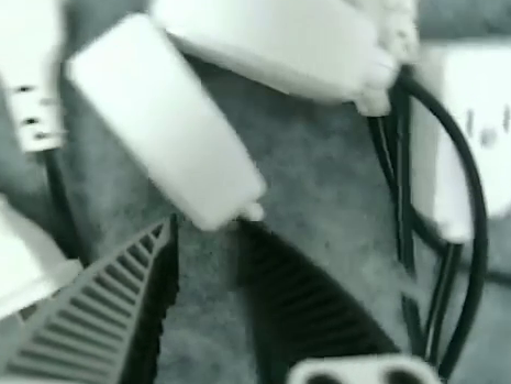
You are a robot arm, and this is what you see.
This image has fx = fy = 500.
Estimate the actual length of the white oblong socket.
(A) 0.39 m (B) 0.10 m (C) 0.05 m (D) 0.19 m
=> C
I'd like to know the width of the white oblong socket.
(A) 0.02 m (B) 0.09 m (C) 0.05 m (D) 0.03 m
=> A
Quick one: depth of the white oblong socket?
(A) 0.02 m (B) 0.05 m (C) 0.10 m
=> C
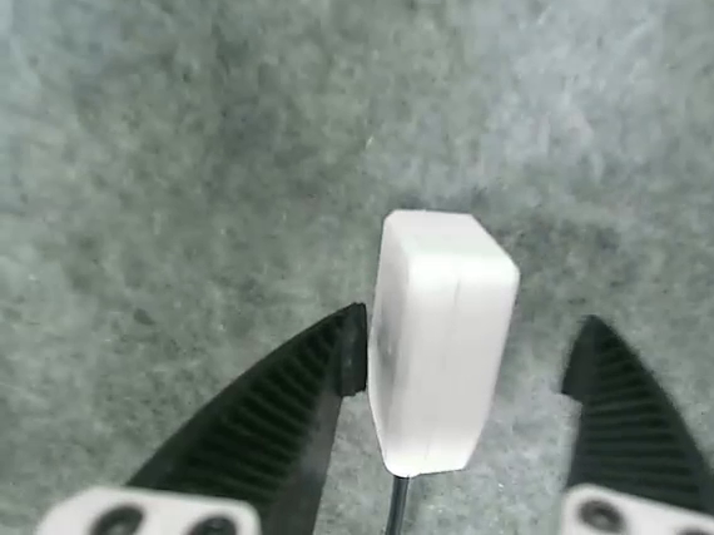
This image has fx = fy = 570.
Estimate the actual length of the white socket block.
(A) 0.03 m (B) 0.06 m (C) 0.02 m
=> B
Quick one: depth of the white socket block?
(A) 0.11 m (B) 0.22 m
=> A
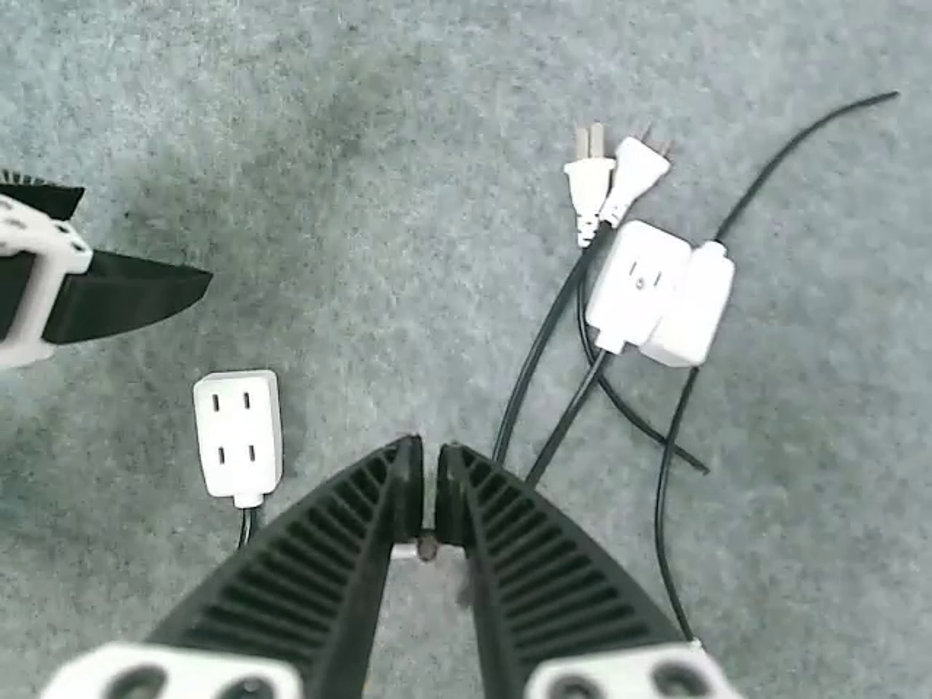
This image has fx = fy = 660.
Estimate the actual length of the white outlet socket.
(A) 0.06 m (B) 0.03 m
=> A
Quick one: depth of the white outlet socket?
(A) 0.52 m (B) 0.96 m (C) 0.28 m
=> C
